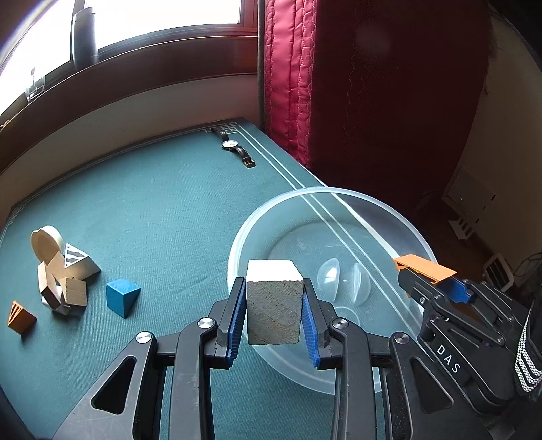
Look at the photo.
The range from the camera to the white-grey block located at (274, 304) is 10.3 cm.
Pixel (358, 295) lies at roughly 19.0 cm from the camera.
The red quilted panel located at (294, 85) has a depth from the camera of 30.0 cm.
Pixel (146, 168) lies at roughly 32.4 cm from the camera.
